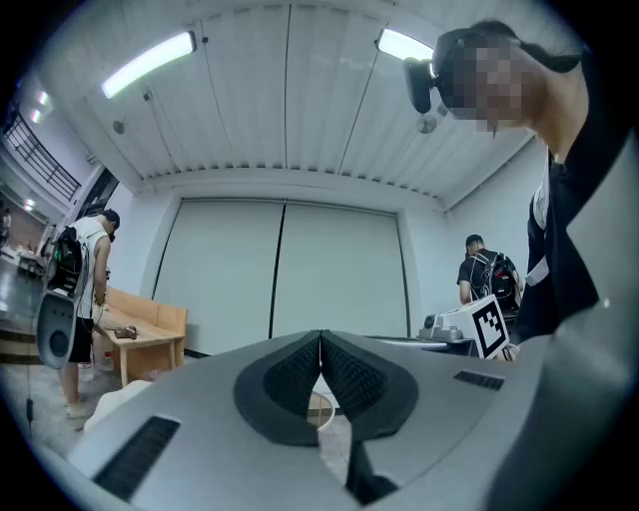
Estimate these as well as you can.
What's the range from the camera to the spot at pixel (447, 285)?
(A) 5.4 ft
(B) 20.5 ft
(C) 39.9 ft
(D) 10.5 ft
(A) 5.4 ft
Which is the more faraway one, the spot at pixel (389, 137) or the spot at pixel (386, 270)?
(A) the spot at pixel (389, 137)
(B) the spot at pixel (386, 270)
(B) the spot at pixel (386, 270)
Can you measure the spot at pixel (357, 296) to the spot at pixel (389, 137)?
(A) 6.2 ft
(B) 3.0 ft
(A) 6.2 ft
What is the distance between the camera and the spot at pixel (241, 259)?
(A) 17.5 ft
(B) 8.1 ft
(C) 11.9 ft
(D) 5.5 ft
(D) 5.5 ft
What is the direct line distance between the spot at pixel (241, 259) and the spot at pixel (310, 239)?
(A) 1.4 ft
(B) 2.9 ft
(B) 2.9 ft
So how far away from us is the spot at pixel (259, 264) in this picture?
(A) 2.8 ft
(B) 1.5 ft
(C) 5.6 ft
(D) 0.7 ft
(C) 5.6 ft
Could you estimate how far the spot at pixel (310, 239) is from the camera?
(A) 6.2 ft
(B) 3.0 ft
(A) 6.2 ft
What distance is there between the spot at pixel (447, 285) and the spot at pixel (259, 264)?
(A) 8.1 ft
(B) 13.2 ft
(A) 8.1 ft
